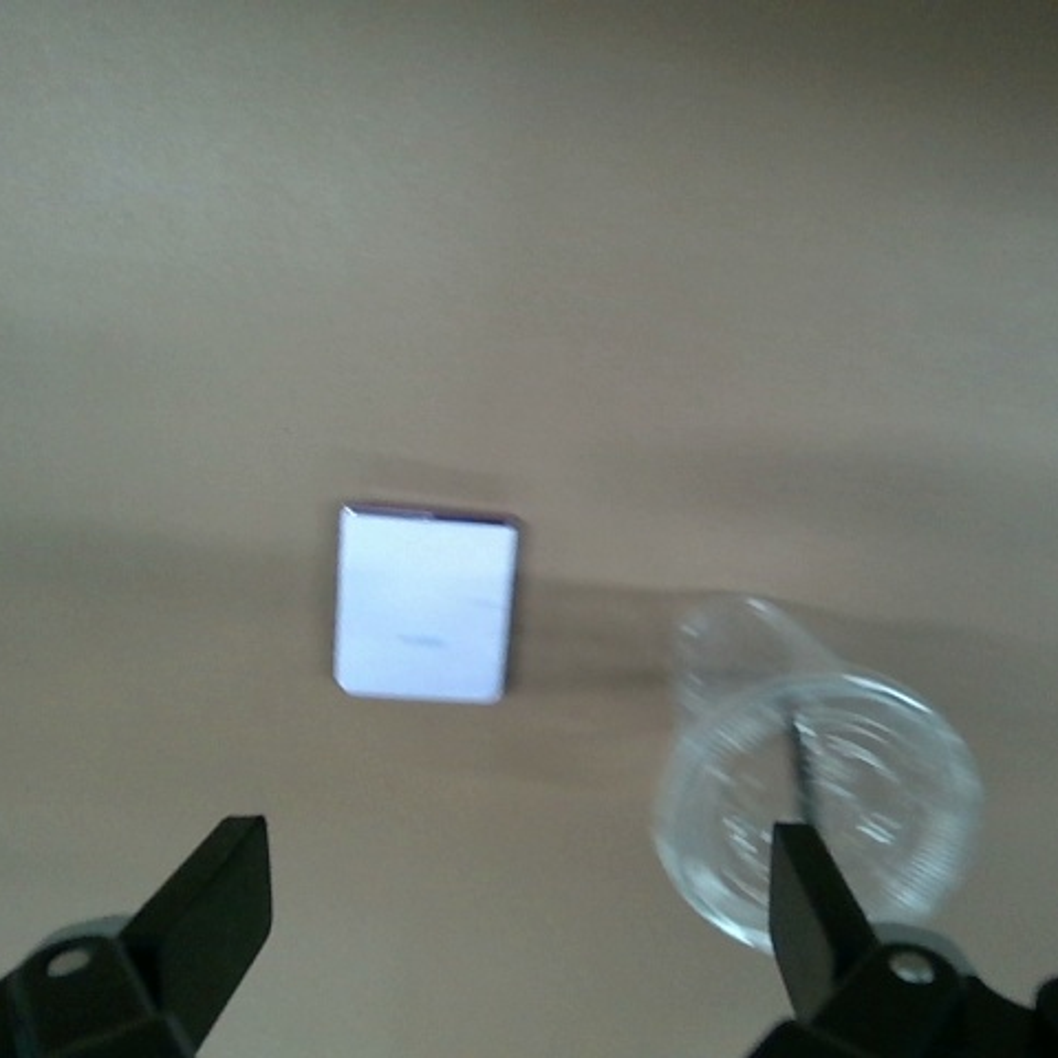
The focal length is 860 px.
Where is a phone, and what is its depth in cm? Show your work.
Pixel: (426, 600)
Edge pixels: (420, 700), (431, 511)
Size in the image = sqrt((431 - 420)**2 + (700 - 511)**2) = 189 px
True size ~ 8.8 cm
Distance = focal length * true size / size in the image = 860 * 8.8 / 189 = 40.0 cm
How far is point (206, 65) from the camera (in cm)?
34.3
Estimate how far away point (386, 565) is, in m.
0.385
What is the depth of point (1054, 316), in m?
0.377
